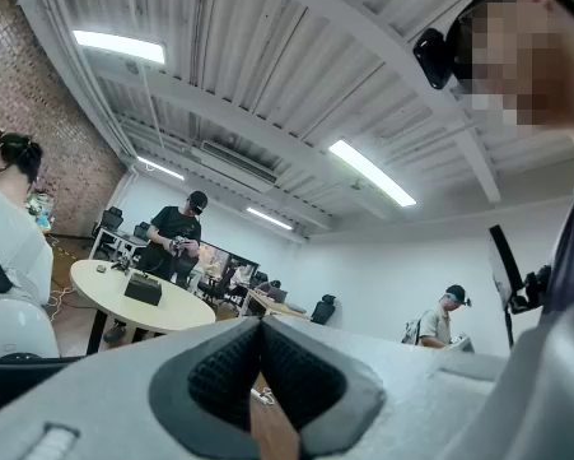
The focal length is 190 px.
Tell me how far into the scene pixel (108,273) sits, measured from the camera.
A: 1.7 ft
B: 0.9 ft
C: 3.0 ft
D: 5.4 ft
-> C
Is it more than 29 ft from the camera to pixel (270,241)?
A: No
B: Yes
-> A
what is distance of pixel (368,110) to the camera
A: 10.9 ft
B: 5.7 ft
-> B
